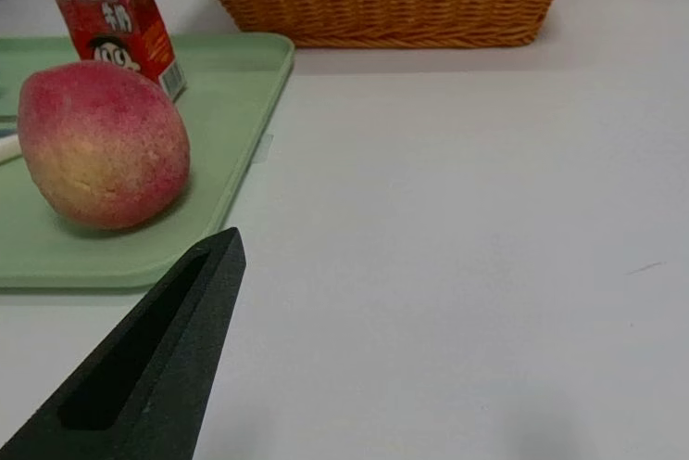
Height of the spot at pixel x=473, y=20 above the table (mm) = 23
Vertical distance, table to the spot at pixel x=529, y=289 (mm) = 0
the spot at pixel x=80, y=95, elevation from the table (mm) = 68
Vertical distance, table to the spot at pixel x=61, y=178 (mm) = 41
